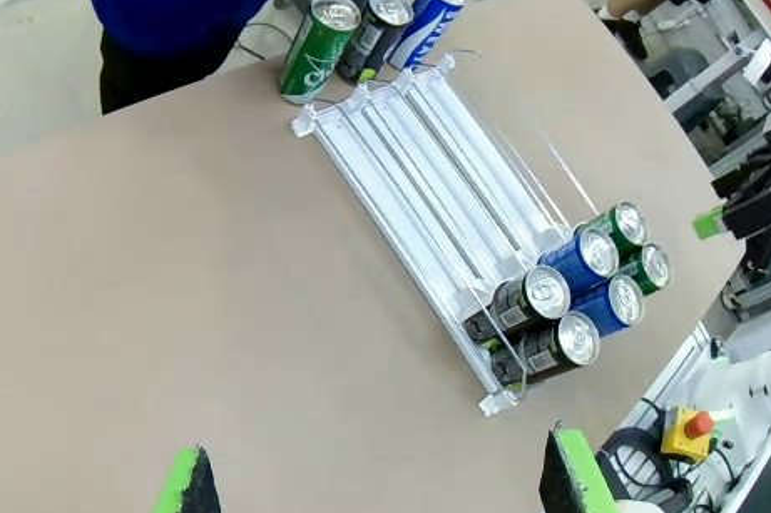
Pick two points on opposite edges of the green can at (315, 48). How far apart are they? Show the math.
Actual size: about 4.8 cm
Edge pixels: (296, 39), (338, 60)
Size in the image = sqrt((338 - 296)^2 + (60 - 39)^2) = 47 px
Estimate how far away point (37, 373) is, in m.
0.476
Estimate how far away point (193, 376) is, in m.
0.525
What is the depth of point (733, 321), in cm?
225.2
